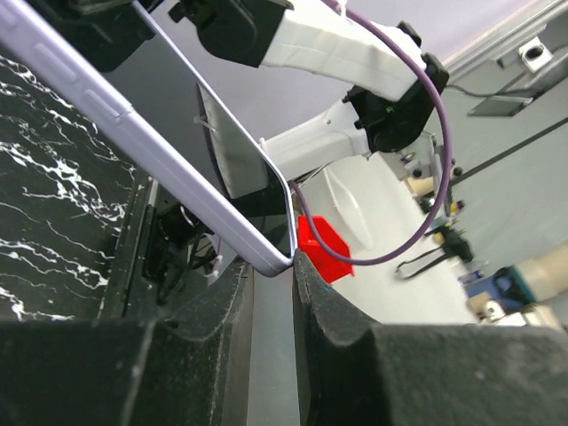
The real-world distance between the surface at (x=74, y=232) and the surface at (x=400, y=96) is approximately 0.417 m.
The real-world distance between the surface at (x=453, y=195) and the surface at (x=179, y=192) is approximately 3.016 m.
The real-world distance between the surface at (x=39, y=196) and the surface at (x=390, y=345) is approximately 0.475 m.
The depth of the surface at (x=179, y=192) is 0.111 m.
The estimated depth of the surface at (x=453, y=195) from the camera is 2.756 m.
In this image, the depth of the surface at (x=400, y=96) is roughly 0.389 m.
Seen from the camera, the surface at (x=489, y=276) lies at a depth of 2.231 m.
